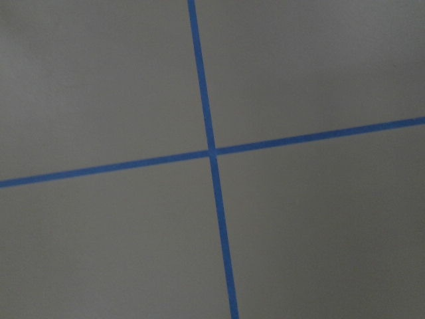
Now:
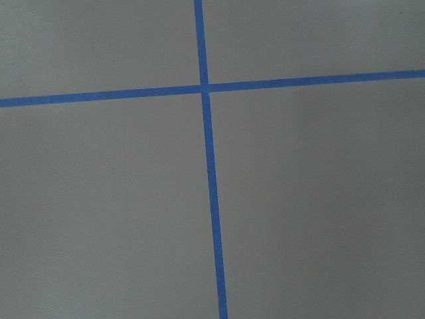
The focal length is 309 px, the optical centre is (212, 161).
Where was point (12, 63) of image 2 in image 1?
[44, 142]
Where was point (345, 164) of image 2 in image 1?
[349, 214]
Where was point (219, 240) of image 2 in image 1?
[234, 293]
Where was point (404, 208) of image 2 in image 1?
[411, 254]
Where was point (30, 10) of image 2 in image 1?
[58, 95]
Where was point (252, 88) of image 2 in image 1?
[255, 148]
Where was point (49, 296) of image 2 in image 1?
out of view
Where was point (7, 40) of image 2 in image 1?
[40, 122]
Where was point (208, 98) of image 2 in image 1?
[216, 160]
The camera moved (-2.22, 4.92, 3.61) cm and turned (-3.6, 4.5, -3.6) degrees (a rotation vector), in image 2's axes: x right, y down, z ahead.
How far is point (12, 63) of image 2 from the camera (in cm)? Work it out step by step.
Match in image 1: (44, 142)
Lens distortion: small
Without the rotation = (44, 142) rotated by (3.6, -4.5, 3.6) degrees = (12, 109)
Disparity in y = 109 - 63 = 46 px
Pixels from centre = 109 - 161 = -52 px
Depth = (focal length * move down - pixels from centre * move ahead) / disparity = (309 * 4.92 - (-52) * 3.61) / 46 = (1520.28 - (-187.72)) / 46 = 1708 / 46 = 37.1 cm
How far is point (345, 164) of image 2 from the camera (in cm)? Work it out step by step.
Match in image 1: (349, 214)
Lens distortion: small
Without the rotation = (349, 214) rotated by (3.6, -4.5, 3.6) degrees = (317, 200)
Disparity in y = 200 - 164 = 36 px
Pixels from centre = 200 - 161 = 39 px
Depth = (focal length * move down - pixels from centre * move ahead) / disparity = (309 * 4.92 - 39 * 3.61) / 36 = (1520.28 - 140.79) / 36 = 1379.49 / 36 = 38.3 cm
